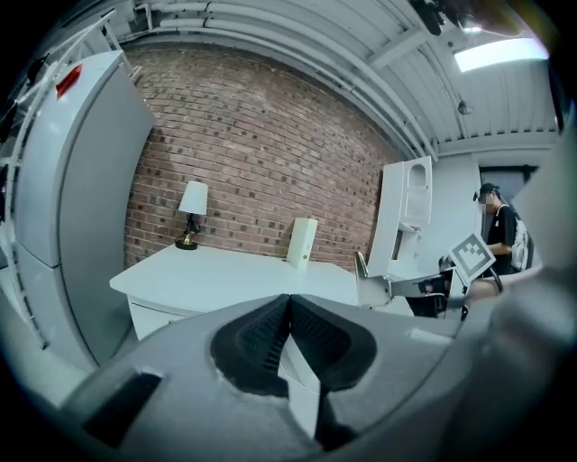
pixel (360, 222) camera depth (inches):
52.7
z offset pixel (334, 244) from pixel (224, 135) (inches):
17.6
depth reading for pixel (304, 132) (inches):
39.4
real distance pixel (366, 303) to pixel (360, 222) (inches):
50.0
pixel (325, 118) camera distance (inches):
42.2
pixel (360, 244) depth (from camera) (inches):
54.0
